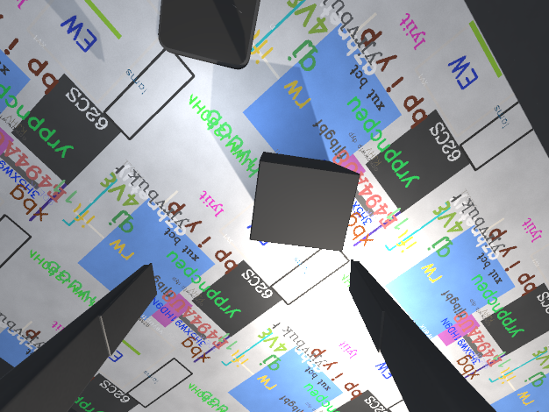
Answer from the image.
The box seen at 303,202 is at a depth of 0.16 metres.
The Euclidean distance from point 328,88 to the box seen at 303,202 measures 0.12 metres.
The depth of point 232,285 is 0.27 metres.
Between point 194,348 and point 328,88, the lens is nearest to point 328,88.
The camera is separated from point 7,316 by 0.28 metres.
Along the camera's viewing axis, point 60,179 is 0.24 metres out.
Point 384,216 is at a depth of 0.25 metres.
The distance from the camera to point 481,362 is 0.30 metres.
